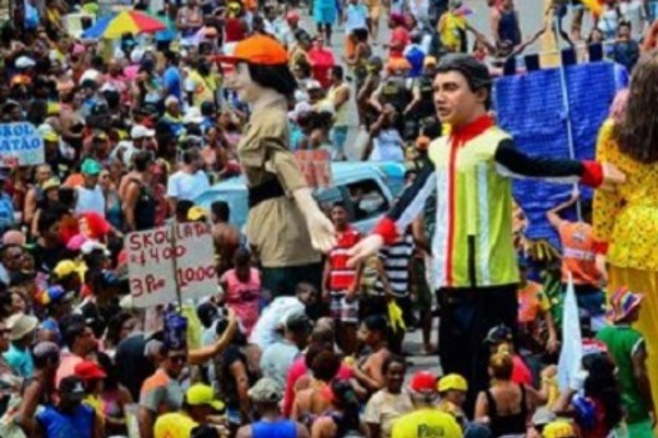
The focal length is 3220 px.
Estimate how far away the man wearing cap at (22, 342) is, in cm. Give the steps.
Endpoints: (24, 313), (17, 375)
True span ≈ 36.7 cm
Apparent span = √((24 - 17)² + (375 - 313)²) = 62 px
Distance = focal length × true span / apparent span = 3220 × 36.7 / 62 = 1906.0 cm
